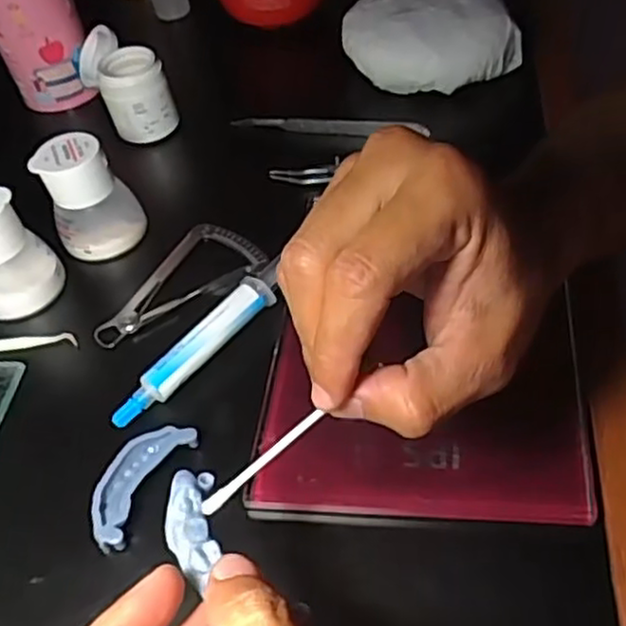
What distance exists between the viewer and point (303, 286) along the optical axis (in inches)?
8.98

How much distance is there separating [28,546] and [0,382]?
0.099 metres

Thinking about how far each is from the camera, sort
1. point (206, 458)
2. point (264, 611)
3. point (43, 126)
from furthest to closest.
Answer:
point (43, 126) → point (206, 458) → point (264, 611)

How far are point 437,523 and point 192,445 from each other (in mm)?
119

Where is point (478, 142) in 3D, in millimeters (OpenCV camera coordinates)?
(120, -123, 509)

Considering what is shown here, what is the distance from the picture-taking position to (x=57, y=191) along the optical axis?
0.409 metres

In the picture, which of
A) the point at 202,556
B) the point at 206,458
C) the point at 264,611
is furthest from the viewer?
the point at 206,458

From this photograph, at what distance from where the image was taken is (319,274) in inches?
8.85

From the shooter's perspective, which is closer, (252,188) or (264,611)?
(264,611)

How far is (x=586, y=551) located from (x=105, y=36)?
45.1cm

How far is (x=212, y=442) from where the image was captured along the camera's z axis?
0.342m

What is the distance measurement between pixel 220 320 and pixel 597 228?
7.35 inches

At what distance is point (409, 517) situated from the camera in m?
0.303

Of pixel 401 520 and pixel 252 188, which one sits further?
pixel 252 188

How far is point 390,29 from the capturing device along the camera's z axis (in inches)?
19.26

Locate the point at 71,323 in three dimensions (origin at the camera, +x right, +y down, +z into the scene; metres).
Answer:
(-0.143, 0.007, 0.432)

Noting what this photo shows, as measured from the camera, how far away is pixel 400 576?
289 millimetres

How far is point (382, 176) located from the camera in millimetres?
229

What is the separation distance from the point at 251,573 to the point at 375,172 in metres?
0.129

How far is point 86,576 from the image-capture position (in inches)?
12.16

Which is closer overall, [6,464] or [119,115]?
[6,464]

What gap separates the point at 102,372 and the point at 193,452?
78 mm

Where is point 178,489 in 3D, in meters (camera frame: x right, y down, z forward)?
(-0.043, 0.057, 0.232)
